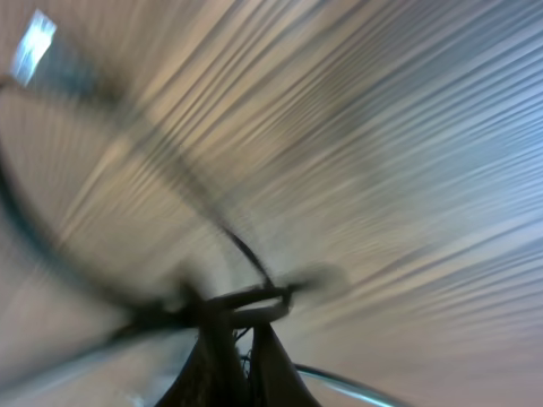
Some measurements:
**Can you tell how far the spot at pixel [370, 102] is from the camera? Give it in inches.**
~6.3 inches

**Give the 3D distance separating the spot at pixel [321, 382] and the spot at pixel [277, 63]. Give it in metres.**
~0.308 metres

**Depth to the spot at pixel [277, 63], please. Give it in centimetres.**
~16.2 centimetres

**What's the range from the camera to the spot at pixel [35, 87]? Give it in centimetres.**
~22.3 centimetres

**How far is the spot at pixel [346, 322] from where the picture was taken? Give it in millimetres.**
~276 millimetres

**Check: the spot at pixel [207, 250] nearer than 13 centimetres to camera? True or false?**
false

